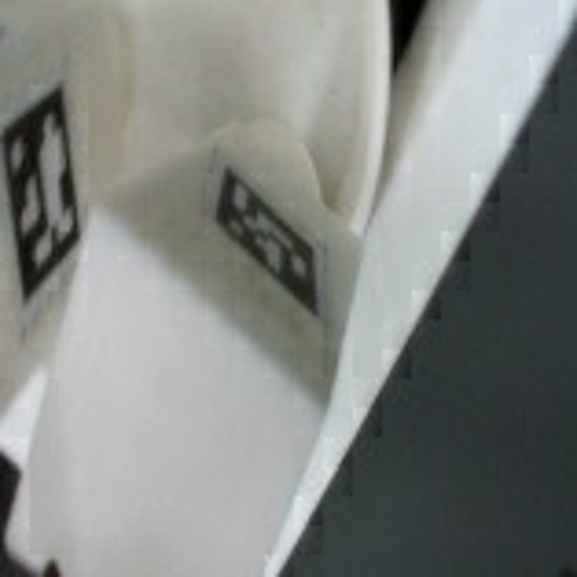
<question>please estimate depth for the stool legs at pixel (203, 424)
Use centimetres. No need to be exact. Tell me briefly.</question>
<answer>8 cm, roughly.</answer>
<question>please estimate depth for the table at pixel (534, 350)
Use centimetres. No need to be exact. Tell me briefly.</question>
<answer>20 cm, roughly.</answer>
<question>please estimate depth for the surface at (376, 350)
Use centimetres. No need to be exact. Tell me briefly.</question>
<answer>16 cm, roughly.</answer>
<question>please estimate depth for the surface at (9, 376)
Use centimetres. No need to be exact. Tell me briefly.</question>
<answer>11 cm, roughly.</answer>
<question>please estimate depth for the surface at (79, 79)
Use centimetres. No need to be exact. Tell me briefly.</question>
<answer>13 cm, roughly.</answer>
